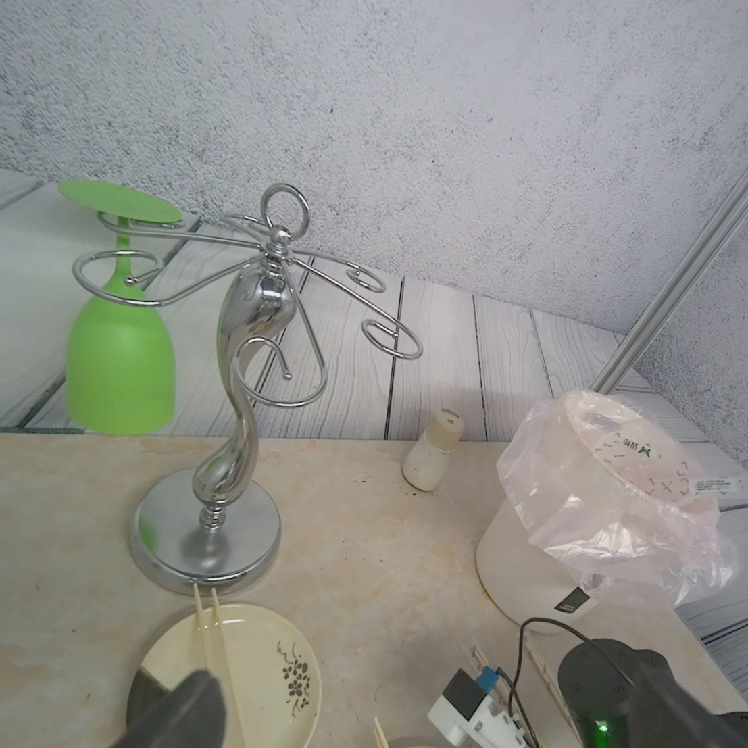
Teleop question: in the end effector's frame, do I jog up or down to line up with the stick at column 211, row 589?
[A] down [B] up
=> [A] down
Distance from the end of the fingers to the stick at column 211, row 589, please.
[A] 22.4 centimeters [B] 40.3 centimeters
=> [B] 40.3 centimeters
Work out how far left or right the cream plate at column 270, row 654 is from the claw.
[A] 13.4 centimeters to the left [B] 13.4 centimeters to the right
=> [A] 13.4 centimeters to the left
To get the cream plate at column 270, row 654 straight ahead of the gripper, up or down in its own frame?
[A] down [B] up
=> [A] down
